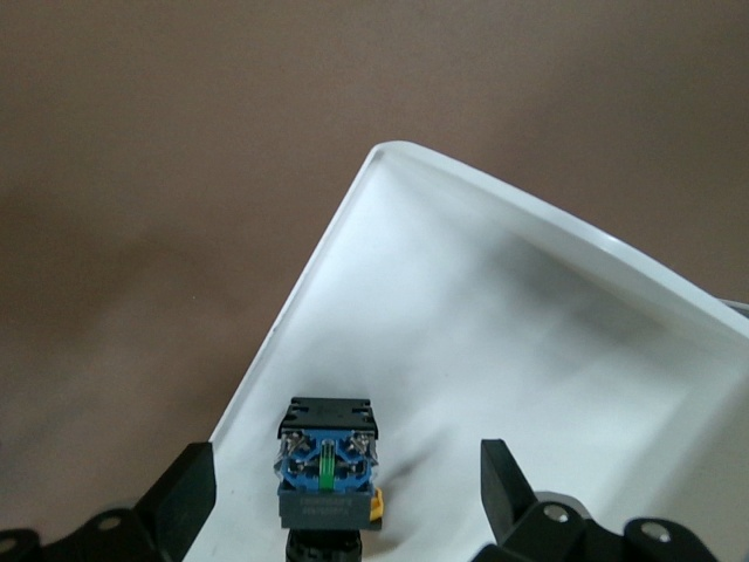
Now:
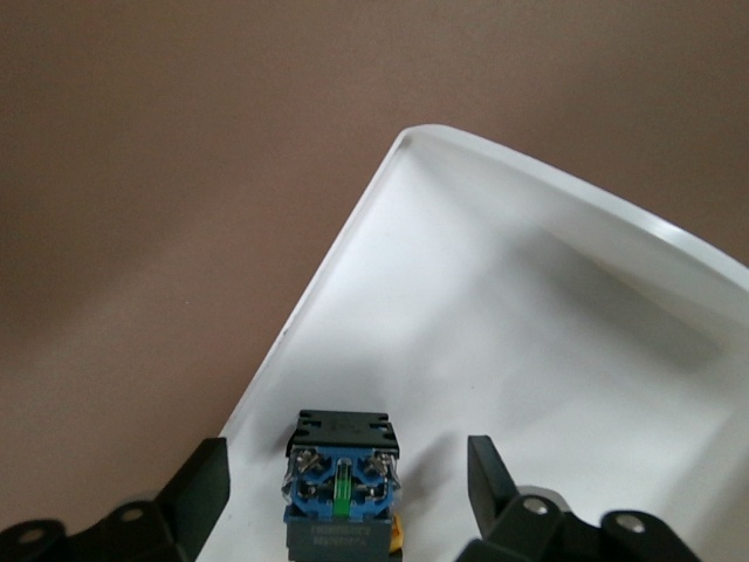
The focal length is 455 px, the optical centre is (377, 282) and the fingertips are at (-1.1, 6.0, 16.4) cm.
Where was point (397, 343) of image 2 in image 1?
[378, 338]
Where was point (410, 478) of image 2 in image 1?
[390, 457]
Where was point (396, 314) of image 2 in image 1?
[376, 312]
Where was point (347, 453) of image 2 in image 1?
[331, 434]
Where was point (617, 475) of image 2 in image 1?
[581, 455]
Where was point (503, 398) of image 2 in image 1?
[475, 385]
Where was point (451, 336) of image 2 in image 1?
[427, 331]
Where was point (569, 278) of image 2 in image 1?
[539, 278]
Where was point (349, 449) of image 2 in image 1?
[332, 431]
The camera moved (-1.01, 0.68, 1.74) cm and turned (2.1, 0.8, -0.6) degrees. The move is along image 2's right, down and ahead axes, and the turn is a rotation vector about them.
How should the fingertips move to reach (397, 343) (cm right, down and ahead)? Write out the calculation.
In image 1: (378, 338)
Lens distortion: small
Corrected for the turn = (378, 338) rotated by (-2.1, -0.8, 0.6) degrees = (371, 355)
Shift in x = 371 - 397 = -26 px
Pixels from centre = 371 - 377 = -6 px
Depth = (focal length * move right - pixels from centre * move ahead) / shift = (455 * (-1.01) - (-6) * 1.74) / (-26) = (-459.55 - (-10.44)) / (-26) = -449.11 / (-26) = 17.3 cm
Right of the camera = (x - centre x) * depth / focal length = (397 - 377) * 17.3 / 455 = 0.8 cm
Down from the camera = (y - centre y) * depth / focal length = (343 - 282) * 17.3 / 455 = 2.3 cm
From the fingertips = (right, down, depth) - fingertips = (0.8, 2.3, 17.3) - (-1.1, 6.0, 16.4) = (1.9, -3.7, 0.9) cm
Is that point where the fingertips would close? no
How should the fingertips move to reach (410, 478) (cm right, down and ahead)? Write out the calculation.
In image 1: (390, 457)
Lens distortion: small
Corrected for the turn = (390, 457) rotated by (-2.1, -0.8, 0.6) degrees = (382, 476)
Shift in x = 382 - 410 = -28 px
Pixels from centre = 382 - 377 = 5 px
Depth = (focal length * move right - pixels from centre * move ahead) / shift = (455 * (-1.01) - 5 * 1.74) / (-28) = (-459.55 - 8.7) / (-28) = -468.25 / (-28) = 16.7 cm
Right of the camera = (x - centre x) * depth / focal length = (410 - 377) * 16.7 / 455 = 1.2 cm
Down from the camera = (y - centre y) * depth / focal length = (478 - 282) * 16.7 / 455 = 7.2 cm
From the fingertips = (right, down, depth) - fingertips = (1.2, 7.2, 16.7) - (-1.1, 6.0, 16.4) = (2.3, 1.2, 0.3) cm
Is that point where the fingertips would close? maybe
